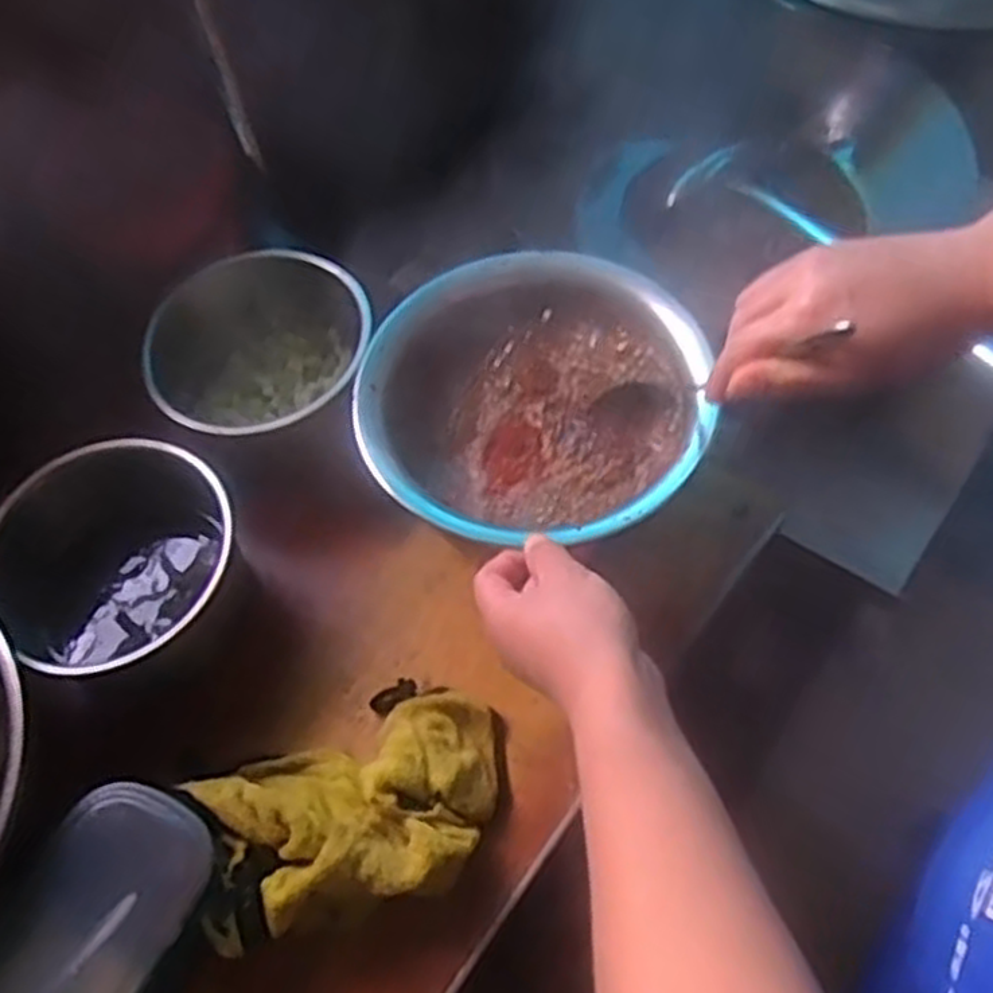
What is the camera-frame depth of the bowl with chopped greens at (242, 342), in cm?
70.1
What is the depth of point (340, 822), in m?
0.524
